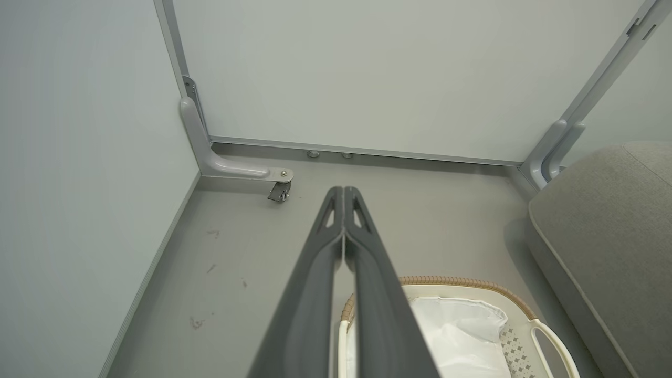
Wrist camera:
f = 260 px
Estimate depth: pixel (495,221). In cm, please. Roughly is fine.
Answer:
70
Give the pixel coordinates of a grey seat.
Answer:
(613,221)
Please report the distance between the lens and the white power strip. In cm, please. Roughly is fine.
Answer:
White power strip not found
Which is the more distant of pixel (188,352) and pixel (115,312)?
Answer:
pixel (188,352)
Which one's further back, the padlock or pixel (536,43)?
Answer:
Not found
